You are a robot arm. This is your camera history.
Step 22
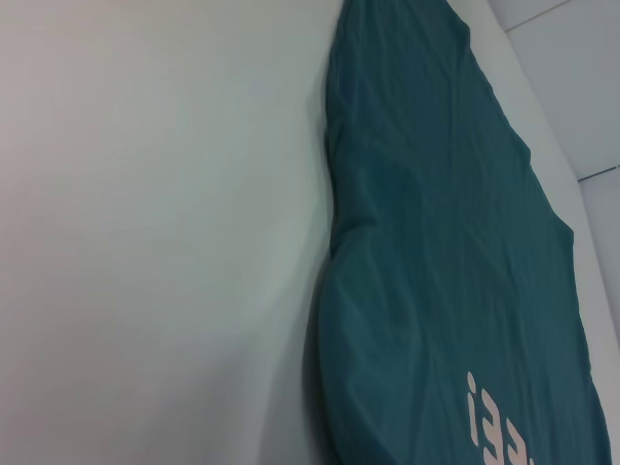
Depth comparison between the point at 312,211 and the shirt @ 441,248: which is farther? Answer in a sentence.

That's the shirt @ 441,248.

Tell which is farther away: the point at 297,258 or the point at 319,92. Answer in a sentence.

The point at 319,92 lies farther out.

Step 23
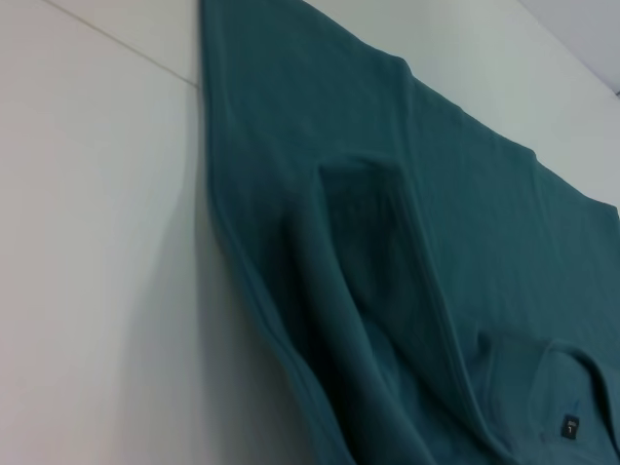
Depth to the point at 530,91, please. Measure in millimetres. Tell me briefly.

Around 753 millimetres.

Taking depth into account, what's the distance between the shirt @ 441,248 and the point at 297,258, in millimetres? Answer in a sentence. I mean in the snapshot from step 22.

That's roughly 180 millimetres.

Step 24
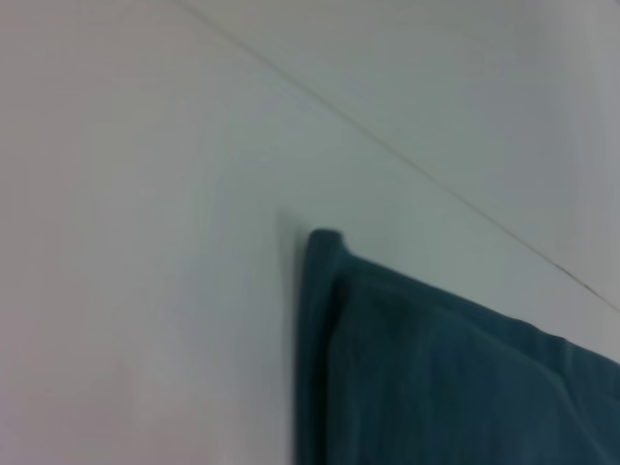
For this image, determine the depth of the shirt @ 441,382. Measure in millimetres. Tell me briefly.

Around 283 millimetres.

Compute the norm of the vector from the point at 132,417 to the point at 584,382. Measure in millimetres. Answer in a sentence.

I get 286 millimetres.

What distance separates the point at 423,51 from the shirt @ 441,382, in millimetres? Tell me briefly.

Around 243 millimetres.

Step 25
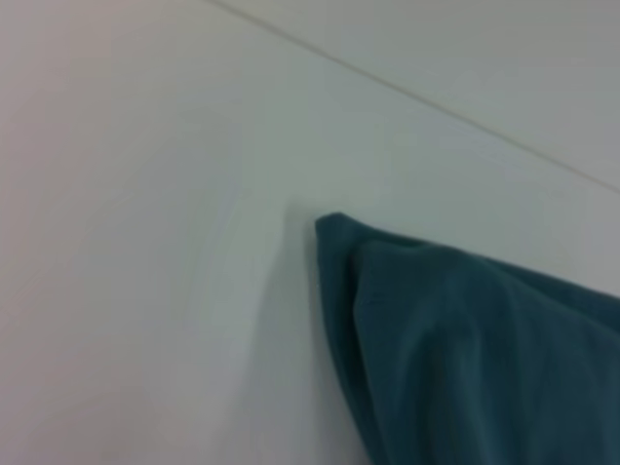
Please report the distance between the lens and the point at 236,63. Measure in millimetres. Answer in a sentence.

It's roughly 301 millimetres from the lens.

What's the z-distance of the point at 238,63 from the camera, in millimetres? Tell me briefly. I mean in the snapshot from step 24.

Somewhere near 301 millimetres.

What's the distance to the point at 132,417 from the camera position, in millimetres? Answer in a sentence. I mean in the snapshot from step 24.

It's 192 millimetres away.

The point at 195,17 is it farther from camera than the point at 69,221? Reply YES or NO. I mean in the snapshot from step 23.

YES

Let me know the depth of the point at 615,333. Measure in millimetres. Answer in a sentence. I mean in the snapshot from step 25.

Its depth is about 299 millimetres.

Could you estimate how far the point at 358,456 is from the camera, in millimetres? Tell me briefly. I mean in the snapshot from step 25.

227 millimetres, roughly.

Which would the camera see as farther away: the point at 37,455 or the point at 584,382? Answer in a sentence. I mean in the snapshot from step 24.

The point at 584,382 lies farther out.

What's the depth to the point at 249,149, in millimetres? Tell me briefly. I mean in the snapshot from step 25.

Looks like 278 millimetres.

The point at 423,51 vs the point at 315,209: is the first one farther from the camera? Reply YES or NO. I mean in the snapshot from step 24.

YES

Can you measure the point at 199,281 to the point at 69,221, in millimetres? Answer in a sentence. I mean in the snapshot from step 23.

My estimate is 59 millimetres.

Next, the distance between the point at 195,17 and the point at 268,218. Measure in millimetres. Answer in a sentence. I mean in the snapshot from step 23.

The distance is about 138 millimetres.

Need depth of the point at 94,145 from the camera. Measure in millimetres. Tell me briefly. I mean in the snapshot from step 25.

Estimated at 248 millimetres.

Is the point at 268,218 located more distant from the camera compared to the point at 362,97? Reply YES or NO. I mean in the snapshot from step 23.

NO

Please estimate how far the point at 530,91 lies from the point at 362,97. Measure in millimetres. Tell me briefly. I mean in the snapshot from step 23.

Around 380 millimetres, point to point.

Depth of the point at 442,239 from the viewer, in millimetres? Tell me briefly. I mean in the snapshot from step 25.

296 millimetres, roughly.

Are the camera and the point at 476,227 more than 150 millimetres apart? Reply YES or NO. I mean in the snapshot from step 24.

YES

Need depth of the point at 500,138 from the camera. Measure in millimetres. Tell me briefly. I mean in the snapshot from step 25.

351 millimetres, roughly.

